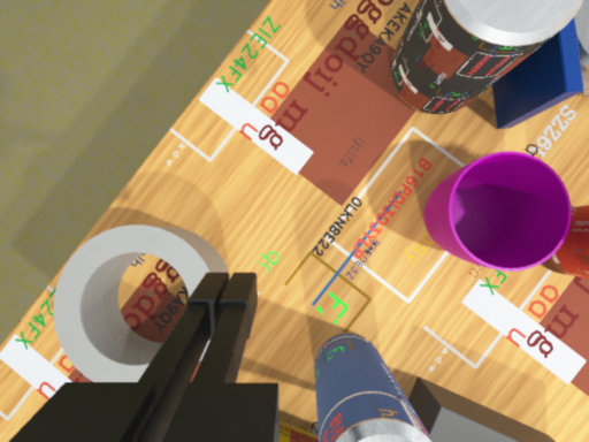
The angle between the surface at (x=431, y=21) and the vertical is 0 degrees.
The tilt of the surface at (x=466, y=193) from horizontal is 0 degrees.
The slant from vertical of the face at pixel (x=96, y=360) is 90 degrees.
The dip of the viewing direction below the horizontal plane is 87 degrees.
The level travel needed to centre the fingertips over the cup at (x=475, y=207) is 15.3 cm.
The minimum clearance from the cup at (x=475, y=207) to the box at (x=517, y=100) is 3.8 cm.
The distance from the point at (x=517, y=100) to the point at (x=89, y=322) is 34.2 cm.
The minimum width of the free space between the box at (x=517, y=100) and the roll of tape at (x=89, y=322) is 24.3 cm.
